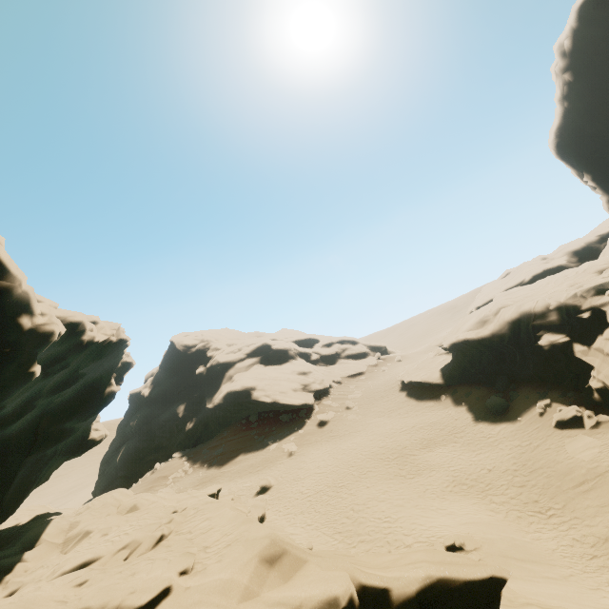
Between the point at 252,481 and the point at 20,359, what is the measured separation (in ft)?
83.6

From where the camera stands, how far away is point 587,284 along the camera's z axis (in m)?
20.9

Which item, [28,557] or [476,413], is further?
[476,413]

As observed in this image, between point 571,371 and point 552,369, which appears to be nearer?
point 571,371

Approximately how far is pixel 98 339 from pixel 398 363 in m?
46.5

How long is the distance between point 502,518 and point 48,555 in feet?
66.5

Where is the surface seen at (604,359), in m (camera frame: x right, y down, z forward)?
(17.13, 3.12, 17.38)

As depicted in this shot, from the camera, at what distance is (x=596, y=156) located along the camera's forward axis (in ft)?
84.4

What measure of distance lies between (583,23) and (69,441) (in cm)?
4458

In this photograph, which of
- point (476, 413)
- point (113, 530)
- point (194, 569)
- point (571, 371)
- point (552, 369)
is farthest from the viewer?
point (476, 413)

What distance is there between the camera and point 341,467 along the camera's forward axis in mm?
24234

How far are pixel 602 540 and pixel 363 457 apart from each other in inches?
583

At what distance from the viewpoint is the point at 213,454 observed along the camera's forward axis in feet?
124

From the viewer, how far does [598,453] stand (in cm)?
1537

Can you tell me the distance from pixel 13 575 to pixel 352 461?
19.9 metres

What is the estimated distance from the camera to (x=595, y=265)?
74.6ft

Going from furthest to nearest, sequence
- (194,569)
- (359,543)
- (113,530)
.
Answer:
(359,543), (113,530), (194,569)

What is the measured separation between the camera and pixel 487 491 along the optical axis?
1708 cm

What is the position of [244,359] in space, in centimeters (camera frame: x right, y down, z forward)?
(-1008, 912, 5078)

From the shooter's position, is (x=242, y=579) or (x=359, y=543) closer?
(x=242, y=579)

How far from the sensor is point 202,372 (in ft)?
171

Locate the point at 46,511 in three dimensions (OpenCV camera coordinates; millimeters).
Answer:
(-14370, 11512, 16938)

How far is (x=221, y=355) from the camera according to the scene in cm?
5234
